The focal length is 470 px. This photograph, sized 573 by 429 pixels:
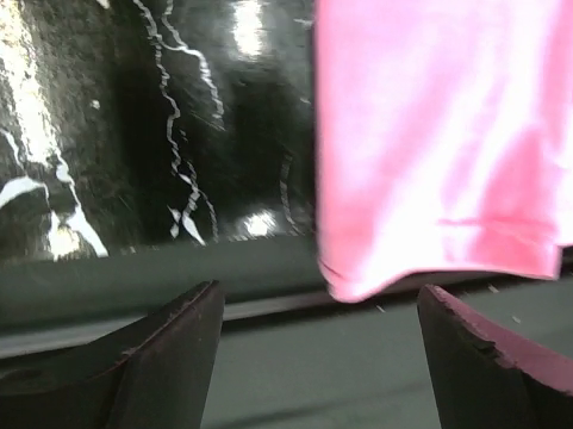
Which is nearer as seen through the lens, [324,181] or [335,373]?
[324,181]

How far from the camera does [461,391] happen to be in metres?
0.10

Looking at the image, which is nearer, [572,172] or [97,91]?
[97,91]

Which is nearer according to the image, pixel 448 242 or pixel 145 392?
pixel 145 392

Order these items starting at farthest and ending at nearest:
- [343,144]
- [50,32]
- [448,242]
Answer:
[448,242]
[343,144]
[50,32]

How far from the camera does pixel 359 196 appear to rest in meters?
0.17

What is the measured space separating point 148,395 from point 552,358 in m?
0.08

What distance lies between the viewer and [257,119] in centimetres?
16.6

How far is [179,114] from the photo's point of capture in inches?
6.27

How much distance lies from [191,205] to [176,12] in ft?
0.21

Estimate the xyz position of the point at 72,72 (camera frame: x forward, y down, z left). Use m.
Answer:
(0.147, -0.043, 0.064)

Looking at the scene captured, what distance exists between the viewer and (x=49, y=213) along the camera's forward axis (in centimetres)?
16.1

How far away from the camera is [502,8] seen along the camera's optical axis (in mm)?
168

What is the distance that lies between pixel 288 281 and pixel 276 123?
0.217 ft

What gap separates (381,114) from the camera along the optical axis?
0.556 ft

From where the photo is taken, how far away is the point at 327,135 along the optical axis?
6.61 inches

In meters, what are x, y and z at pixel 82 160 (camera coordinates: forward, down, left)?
(0.157, -0.017, 0.066)

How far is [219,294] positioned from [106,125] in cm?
6.5

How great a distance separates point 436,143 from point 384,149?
0.92 inches

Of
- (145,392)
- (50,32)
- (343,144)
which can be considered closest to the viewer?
(145,392)

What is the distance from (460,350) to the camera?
0.335ft

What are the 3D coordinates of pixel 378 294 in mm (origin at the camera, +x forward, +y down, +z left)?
(208, 37, -42)

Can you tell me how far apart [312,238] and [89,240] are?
8.2cm
